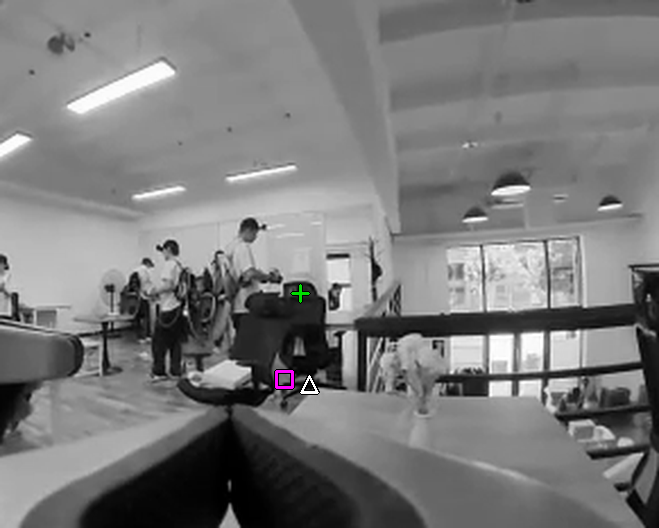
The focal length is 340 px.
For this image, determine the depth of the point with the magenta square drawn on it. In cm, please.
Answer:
About 311 centimetres
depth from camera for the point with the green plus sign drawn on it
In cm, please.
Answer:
About 291 centimetres
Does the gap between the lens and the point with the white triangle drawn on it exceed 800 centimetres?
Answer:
No
